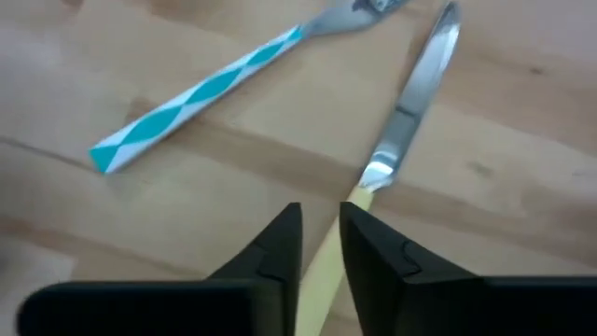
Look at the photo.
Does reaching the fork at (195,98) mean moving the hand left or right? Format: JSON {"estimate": "left"}
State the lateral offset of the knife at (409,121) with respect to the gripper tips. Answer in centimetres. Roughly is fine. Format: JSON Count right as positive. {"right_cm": 5}
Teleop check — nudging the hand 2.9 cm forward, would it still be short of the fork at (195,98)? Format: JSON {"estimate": true}
